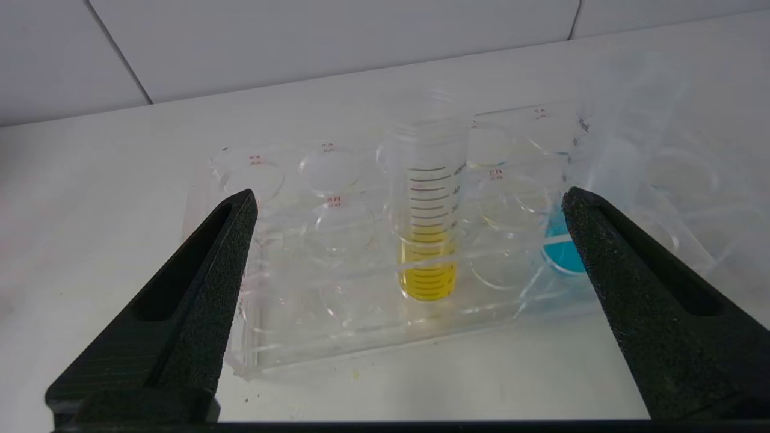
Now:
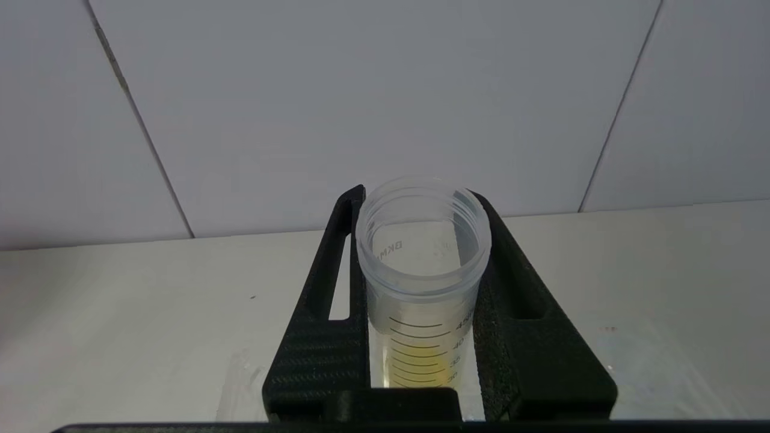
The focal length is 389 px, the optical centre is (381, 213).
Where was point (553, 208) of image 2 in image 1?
[542, 37]
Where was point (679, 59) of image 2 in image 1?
out of view
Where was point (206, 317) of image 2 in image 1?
[177, 173]
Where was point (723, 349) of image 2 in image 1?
[718, 147]
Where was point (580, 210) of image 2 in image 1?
[570, 37]
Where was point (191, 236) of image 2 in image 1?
[149, 102]
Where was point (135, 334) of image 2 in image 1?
[103, 196]
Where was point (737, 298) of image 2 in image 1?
[734, 102]
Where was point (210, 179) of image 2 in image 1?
[156, 24]
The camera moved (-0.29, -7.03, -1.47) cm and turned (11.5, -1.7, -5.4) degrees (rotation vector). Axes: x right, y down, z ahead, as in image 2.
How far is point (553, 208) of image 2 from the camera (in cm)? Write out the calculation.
Match in image 1: (542, 37)
Lens distortion: small
Corrected for the turn = (542, 37) rotated by (-11.5, 1.7, 5.4) degrees = (557, 138)
Disparity in y = 138 - 208 = -70 px
Pixels from centre = 138 - 213 = -75 px
Depth = (focal length * move down - pixels from centre * move ahead) / disparity = (389 * (-7.03) - (-75) * (-1.47)) / (-70) = (-2734.67 - 110.25) / (-70) = -2844.92 / (-70) = 40.6 cm
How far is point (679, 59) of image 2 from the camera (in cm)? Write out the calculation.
Match in image 1: out of view, so can't triangulate
Depth ≈ 30.6 cm
